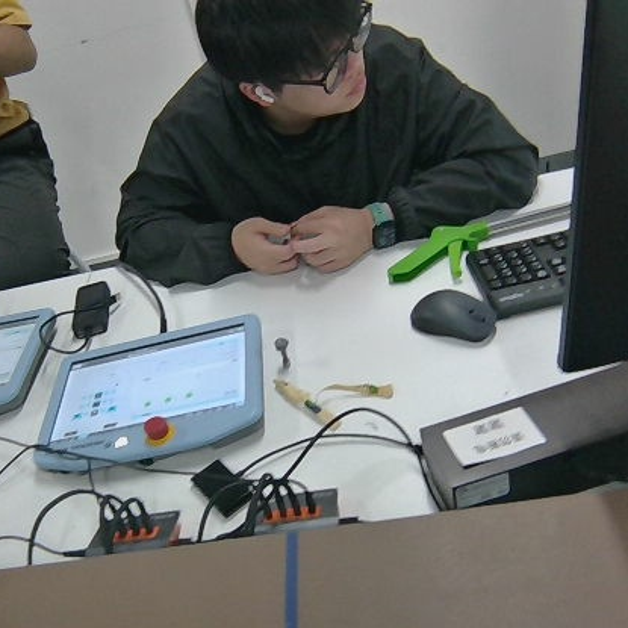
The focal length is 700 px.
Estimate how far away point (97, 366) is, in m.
0.978
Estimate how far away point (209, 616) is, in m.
0.553
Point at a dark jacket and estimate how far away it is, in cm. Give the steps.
Position in the image: (427, 147)
Edge pixels: (123, 195), (496, 109)
Span in pixels = sqrt((496 - 123)**2 + (195 - 109)**2) = 383 px
Physical span ~ 62.0 cm
Depth = focal length * physical span / span in pixels = 700 * 62.0 / 383 = 113.3 cm
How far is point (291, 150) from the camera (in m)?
1.112
